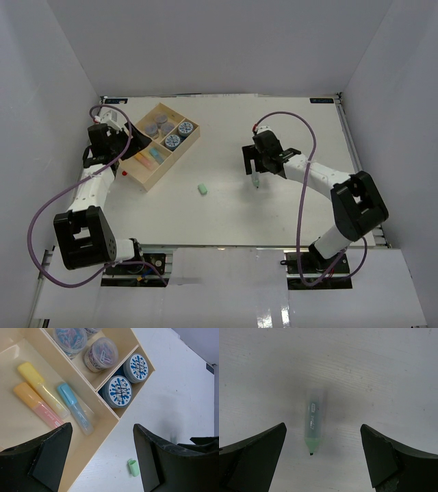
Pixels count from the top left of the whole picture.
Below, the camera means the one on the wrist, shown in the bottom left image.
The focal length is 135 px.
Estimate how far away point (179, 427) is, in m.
0.520
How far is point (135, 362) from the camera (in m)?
0.293
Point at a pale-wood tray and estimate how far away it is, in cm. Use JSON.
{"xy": [113, 417], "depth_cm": 26.5}
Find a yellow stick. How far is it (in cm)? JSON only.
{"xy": [41, 388], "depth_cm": 23.6}
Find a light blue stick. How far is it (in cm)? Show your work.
Position in the image: (73, 408)
Endpoints: (61, 384), (89, 434)
Apparent span = sqrt((89 - 61)**2 + (434 - 384)**2) = 57 px
Physical span ~ 11.7 cm
Distance from the camera = focal length * physical span / apparent span = 135 * 11.7 / 57 = 27.7 cm
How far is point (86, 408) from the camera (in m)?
0.300
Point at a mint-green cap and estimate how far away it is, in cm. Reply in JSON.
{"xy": [133, 467], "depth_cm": 35.7}
